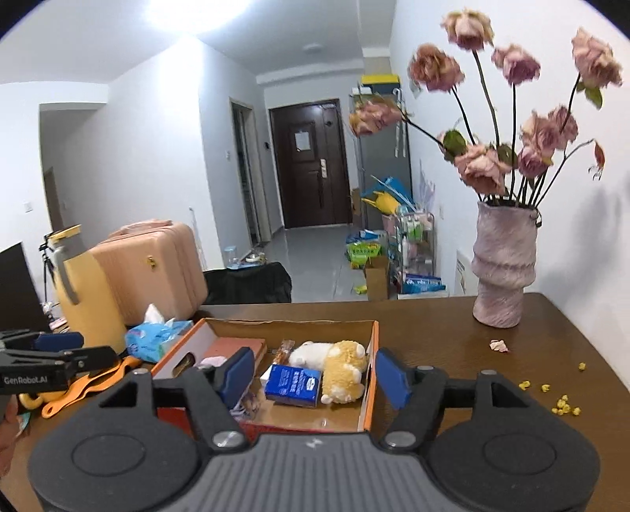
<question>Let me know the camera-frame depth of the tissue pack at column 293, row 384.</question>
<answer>About 1.3 feet.</answer>
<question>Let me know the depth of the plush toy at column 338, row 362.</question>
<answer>About 1.3 feet.</answer>
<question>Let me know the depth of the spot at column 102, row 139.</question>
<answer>About 8.3 feet.</answer>
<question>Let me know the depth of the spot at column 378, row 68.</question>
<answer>About 9.2 feet.</answer>
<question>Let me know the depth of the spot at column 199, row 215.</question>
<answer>About 9.0 feet.</answer>
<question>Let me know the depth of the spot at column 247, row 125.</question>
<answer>About 12.0 feet.</answer>
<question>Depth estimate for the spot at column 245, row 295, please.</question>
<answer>4.4 feet or so.</answer>
